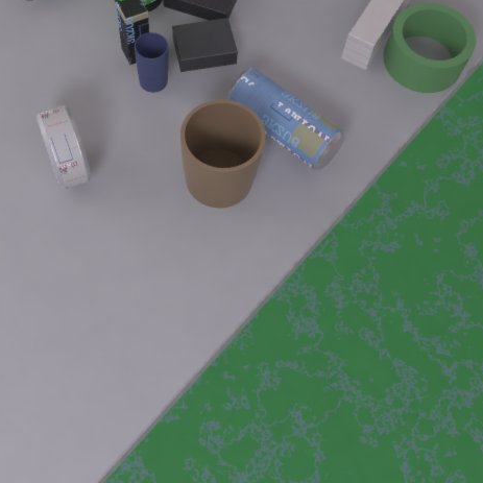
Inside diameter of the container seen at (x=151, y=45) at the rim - 0.04 metres
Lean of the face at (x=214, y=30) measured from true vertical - 90 degrees
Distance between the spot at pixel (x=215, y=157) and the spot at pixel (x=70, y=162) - 0.17 metres
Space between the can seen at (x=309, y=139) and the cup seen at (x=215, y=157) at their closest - 0.03 metres
